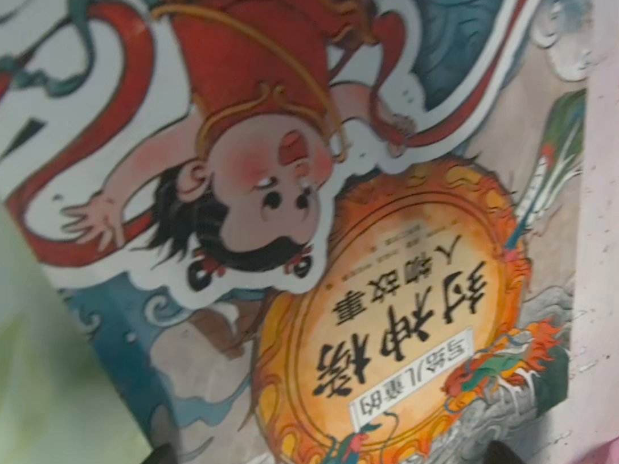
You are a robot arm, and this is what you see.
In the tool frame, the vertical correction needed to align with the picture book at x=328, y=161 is 58mm up.
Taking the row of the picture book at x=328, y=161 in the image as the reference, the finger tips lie below it.
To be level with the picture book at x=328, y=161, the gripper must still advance 41mm.
